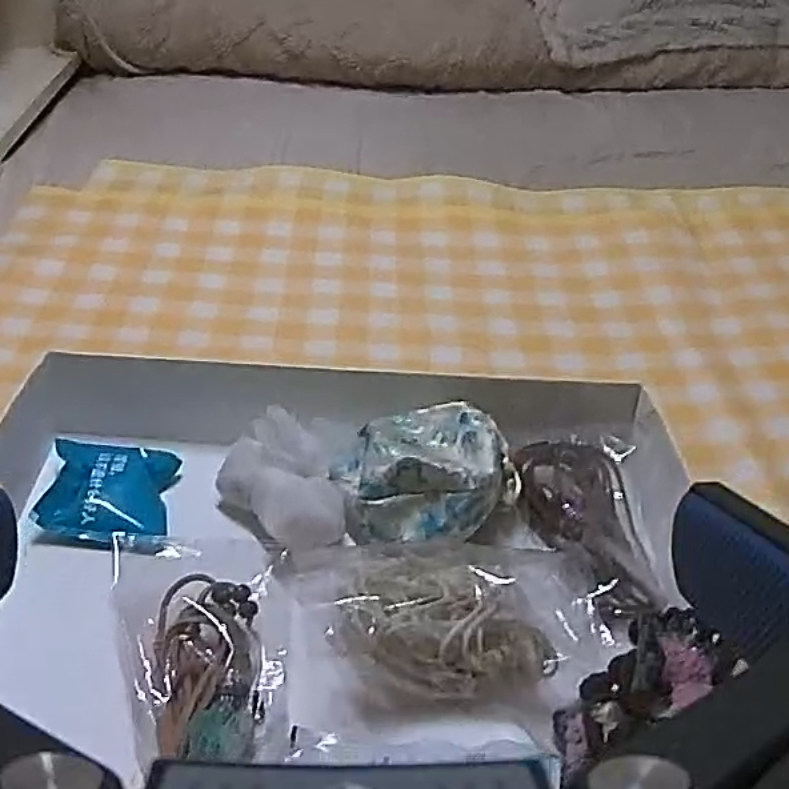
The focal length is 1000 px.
[INFO] breadth of the blue packet (cm): 5.6
[INFO] the shallow white box located at (39, 653) distance from viewpoint (cm): 37.5
